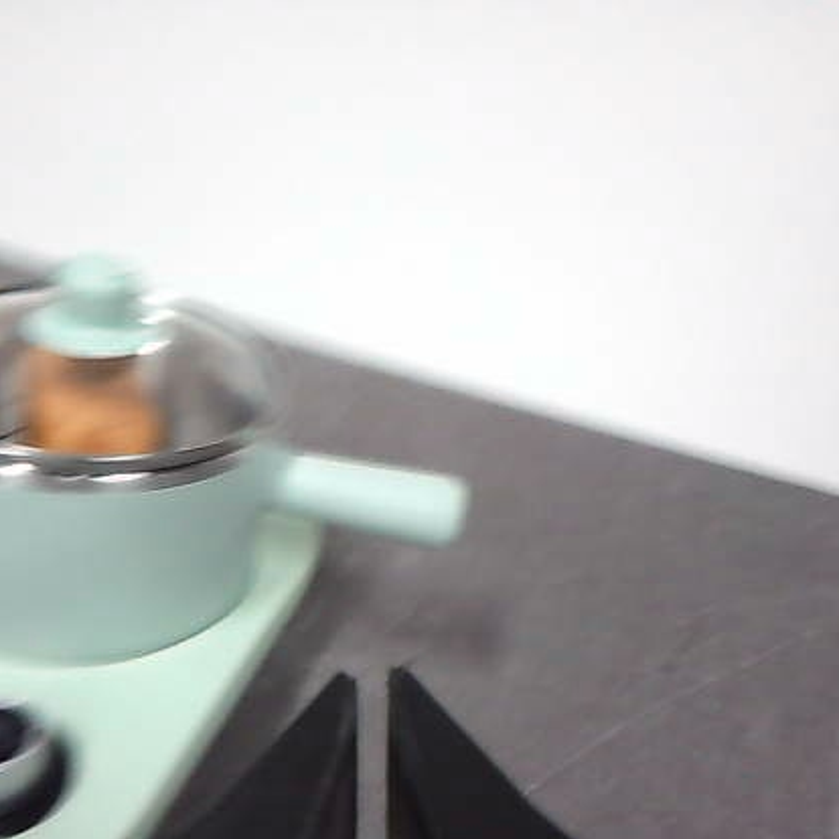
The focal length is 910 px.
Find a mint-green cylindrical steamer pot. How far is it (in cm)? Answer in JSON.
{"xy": [43, 556], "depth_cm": 32.3}
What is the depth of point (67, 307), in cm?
34.5
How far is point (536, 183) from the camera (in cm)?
68.6
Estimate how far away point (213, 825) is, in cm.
8.3
